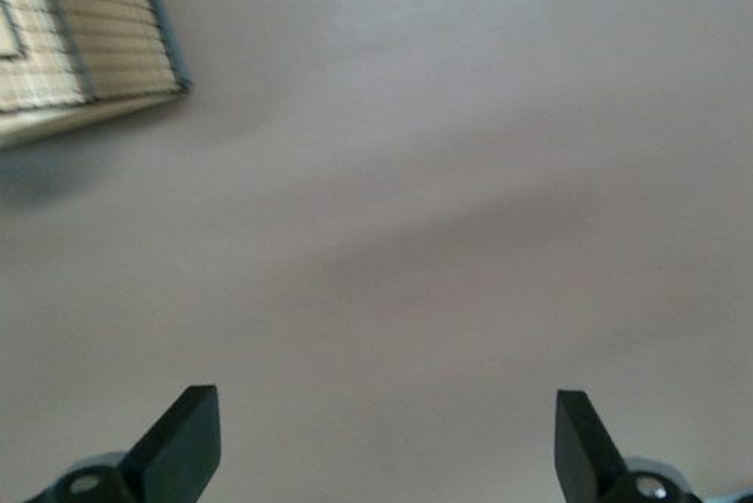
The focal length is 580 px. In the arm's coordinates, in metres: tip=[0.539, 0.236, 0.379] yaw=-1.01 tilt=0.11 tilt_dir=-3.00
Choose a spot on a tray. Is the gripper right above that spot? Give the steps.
Tray: at (57, 14)
Spot straight below the gripper: (432, 170)
Offset right in the picture ≈ -0.248 m
Offset up in the picture ≈ 0.134 m
Picture right, in the arm's axes = (cos(yaw), sin(yaw)) = (cos(-1.01), sin(-1.01)) = (0.532, -0.847)
Picture up, in the arm's axes = (-sin(yaw), cos(yaw)) = (0.847, 0.532)
Move = offset right × picture right + offset up × picture up = -0.248 × (0.532, -0.847) + 0.134 × (0.847, 0.532) = (-0.018, 0.281) m
New position = tip + move = (0.539, 0.236) + (-0.018, 0.281) = (0.521, 0.517) m
Distance to move = √((-0.018)² + 0.281²) = 0.282 m
Lined up (within 0.02 m)? 0.282 ≥ 0.02, so no
